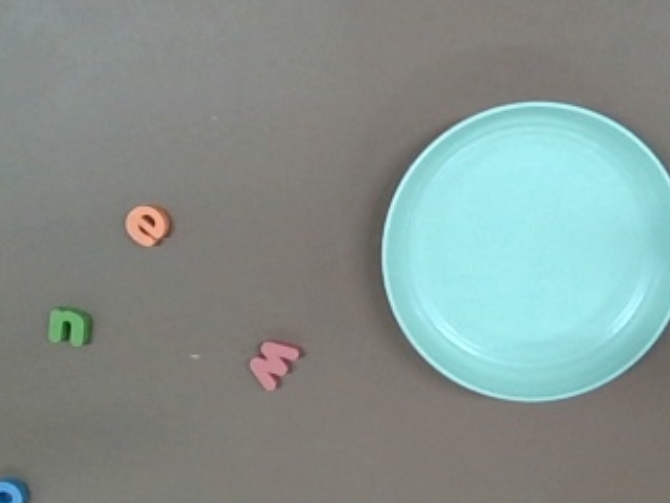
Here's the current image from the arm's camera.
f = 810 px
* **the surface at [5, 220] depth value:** 58 cm
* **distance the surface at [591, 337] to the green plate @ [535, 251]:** 7 cm
